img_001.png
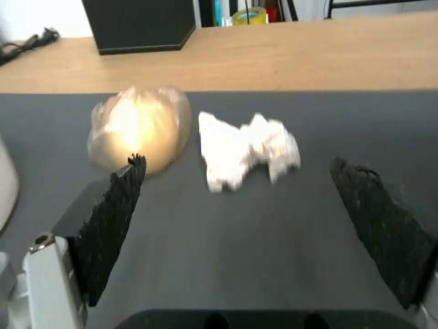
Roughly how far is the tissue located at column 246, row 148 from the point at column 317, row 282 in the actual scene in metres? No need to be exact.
approx. 0.11 m
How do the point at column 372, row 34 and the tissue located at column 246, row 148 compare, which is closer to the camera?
the tissue located at column 246, row 148
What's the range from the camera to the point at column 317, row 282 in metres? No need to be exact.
approx. 0.17 m
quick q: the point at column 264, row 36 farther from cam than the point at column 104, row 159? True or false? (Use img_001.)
true
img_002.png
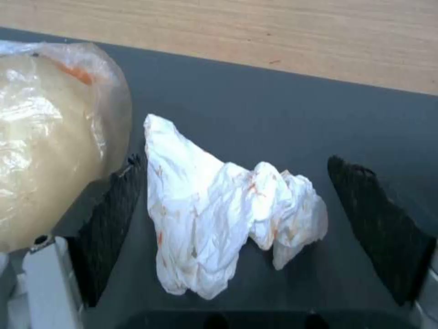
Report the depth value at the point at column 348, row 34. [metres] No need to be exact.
approx. 0.27 m
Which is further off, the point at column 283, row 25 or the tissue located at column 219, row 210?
the point at column 283, row 25
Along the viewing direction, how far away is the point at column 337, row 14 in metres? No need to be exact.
approx. 0.29 m
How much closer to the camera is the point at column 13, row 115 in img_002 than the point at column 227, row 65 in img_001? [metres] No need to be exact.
0.31 m
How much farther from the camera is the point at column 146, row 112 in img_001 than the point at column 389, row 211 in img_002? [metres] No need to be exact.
0.14 m
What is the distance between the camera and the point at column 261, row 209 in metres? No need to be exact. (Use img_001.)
approx. 0.21 m
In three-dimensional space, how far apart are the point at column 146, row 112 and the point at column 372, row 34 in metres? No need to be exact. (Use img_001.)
approx. 0.48 m
